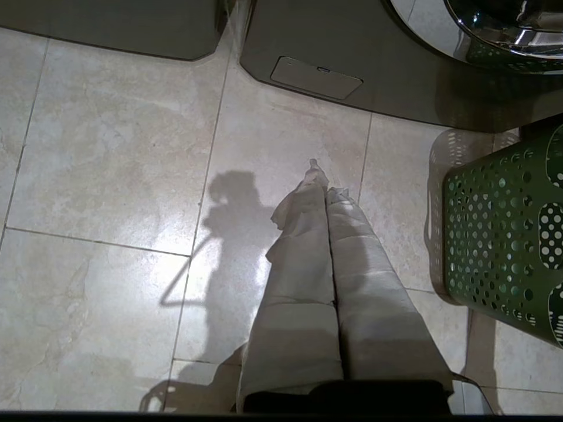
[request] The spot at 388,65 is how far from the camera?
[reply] 65.8 centimetres, roughly.
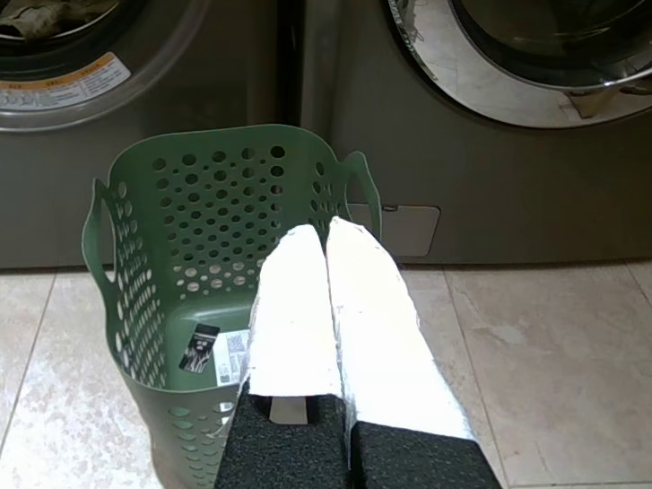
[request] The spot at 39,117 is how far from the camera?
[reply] 73.2 centimetres, roughly.
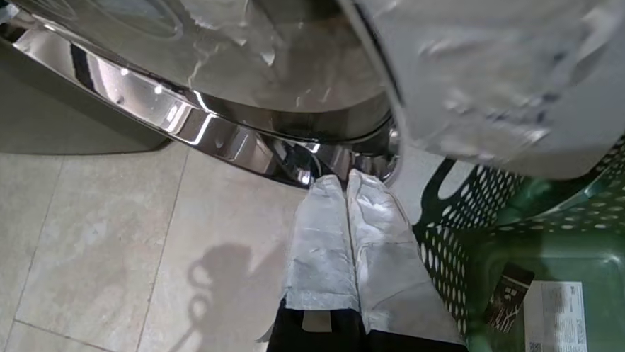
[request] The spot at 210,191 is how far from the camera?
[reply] 85.2 centimetres, roughly.
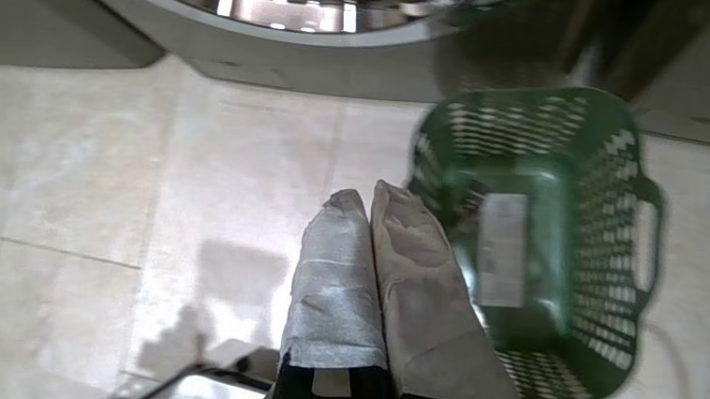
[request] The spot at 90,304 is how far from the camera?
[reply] 117.0 centimetres, roughly.
